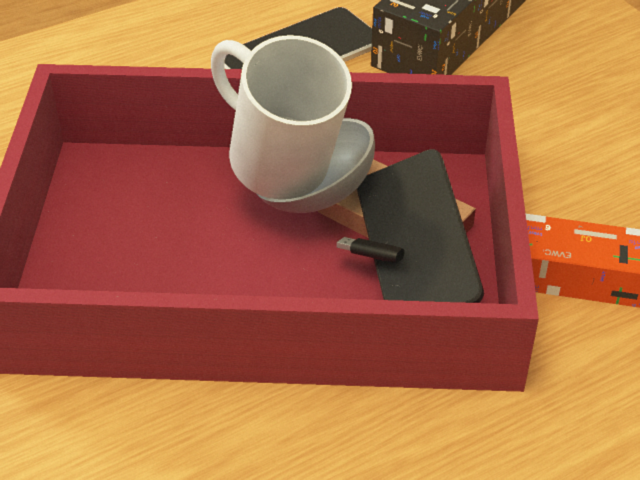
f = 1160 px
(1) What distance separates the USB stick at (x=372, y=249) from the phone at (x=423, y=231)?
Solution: 4.1 cm
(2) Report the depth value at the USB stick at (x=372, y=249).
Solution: 84.4 cm
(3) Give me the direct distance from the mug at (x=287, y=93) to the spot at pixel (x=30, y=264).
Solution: 23.4 cm
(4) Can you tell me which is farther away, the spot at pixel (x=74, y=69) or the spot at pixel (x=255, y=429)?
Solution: The spot at pixel (x=74, y=69)
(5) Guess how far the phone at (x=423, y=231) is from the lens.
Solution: 85.3 cm
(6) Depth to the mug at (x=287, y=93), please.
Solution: 87.9 cm
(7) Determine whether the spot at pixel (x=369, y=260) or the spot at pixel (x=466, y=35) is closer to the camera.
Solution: The spot at pixel (x=369, y=260)
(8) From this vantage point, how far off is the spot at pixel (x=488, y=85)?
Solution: 92.3 cm
